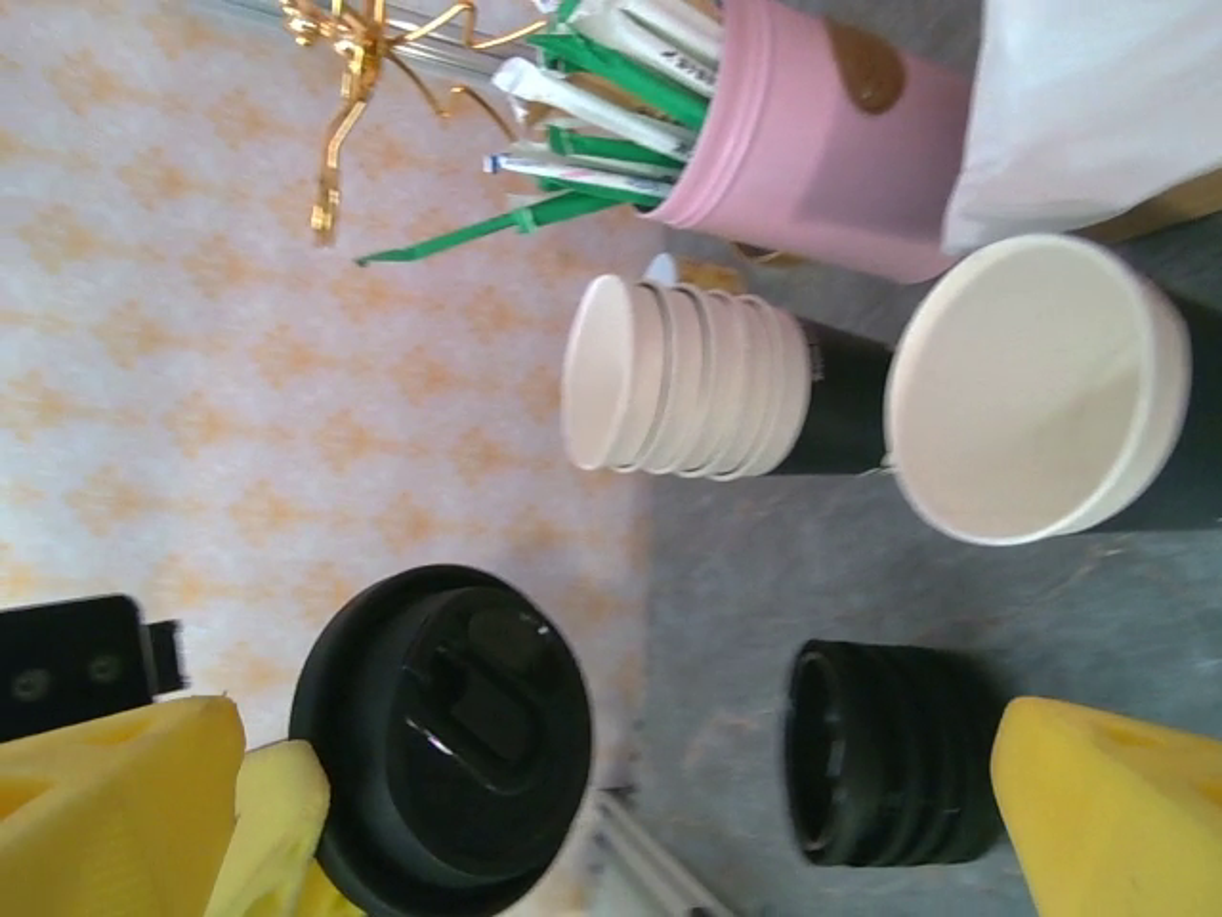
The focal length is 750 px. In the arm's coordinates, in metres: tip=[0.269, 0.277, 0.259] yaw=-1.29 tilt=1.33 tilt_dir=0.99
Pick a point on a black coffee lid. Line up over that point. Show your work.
Black coffee lid: at (440, 705)
Where the gripper would land: right of the picture
Error right in the picture ≈ -0.094 m
Error up in the picture ≈ 0.007 m
Picture right, in the arm's axes = (cos(yaw), sin(yaw)) = (cos(-1.29), sin(-1.29)) = (0.277, -0.961)
Picture up, in the arm's axes = (-sin(yaw), cos(yaw)) = (0.961, 0.277)
Move = error right × picture right + error up × picture up = -0.094 × (0.277, -0.961) + 0.007 × (0.961, 0.277) = (-0.019, 0.092) m
Goal = tip + move = (0.269, 0.277) + (-0.019, 0.092) = (0.250, 0.369) m
Length of the move = √((-0.019)² + 0.092²) = 0.094 m
Lined up before the move (within 0.02 m)? 0.094 ≥ 0.02, so no
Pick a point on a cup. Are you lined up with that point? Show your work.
Cup: at (1054, 390)
Where the gripper would land: right of the picture
Error right in the picture ≈ -0.059 m
Error up in the picture ≈ 0.106 m
Picture right, in the arm's axes = (cos(yaw), sin(yaw)) = (cos(-1.29), sin(-1.29)) = (0.277, -0.961)
Picture up, in the arm's axes = (-sin(yaw), cos(yaw)) = (0.961, 0.277)
Move = error right × picture right + error up × picture up = -0.059 × (0.277, -0.961) + 0.106 × (0.961, 0.277) = (0.086, 0.086) m
Goal = tip + move = (0.269, 0.277) + (0.086, 0.086) = (0.355, 0.363) m
Length of the move = √(0.086² + 0.086²) = 0.122 m
Lined up (within 0.02 m)? 0.122 ≥ 0.02, so no
